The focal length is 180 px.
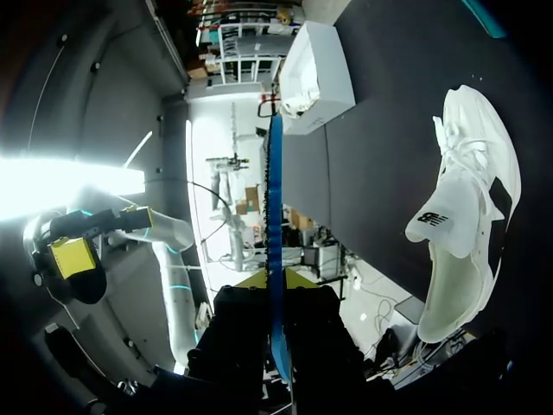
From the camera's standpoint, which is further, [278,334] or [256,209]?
[256,209]

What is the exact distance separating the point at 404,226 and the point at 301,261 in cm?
185.1

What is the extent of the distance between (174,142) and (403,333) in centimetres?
554.5

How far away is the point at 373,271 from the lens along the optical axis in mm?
1417

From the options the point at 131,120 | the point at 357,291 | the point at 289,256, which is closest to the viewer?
the point at 357,291

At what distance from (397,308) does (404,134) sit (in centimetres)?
97.1

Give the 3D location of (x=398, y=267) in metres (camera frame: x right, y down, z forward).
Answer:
(0.245, 0.129, 0.296)

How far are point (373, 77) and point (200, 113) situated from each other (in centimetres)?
516.9

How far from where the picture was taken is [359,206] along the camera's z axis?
17.21 inches

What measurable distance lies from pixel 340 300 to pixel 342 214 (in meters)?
2.000

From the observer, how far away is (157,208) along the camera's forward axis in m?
3.853

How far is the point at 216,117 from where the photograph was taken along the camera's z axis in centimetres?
439.4

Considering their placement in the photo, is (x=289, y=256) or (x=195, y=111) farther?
(x=195, y=111)

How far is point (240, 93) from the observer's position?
14.161 ft

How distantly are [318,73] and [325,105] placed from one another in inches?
3.32

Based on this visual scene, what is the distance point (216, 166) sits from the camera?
62.64 inches

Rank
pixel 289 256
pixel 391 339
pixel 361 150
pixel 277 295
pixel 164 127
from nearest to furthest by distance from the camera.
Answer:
1. pixel 277 295
2. pixel 361 150
3. pixel 391 339
4. pixel 289 256
5. pixel 164 127

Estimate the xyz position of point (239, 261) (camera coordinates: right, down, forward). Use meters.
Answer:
(-0.414, 0.625, 1.891)

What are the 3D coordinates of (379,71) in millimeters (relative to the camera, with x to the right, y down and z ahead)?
(210, -273, 259)

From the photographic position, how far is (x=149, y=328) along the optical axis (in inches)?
91.76

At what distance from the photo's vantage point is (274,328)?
0.076 meters

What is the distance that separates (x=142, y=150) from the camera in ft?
10.405
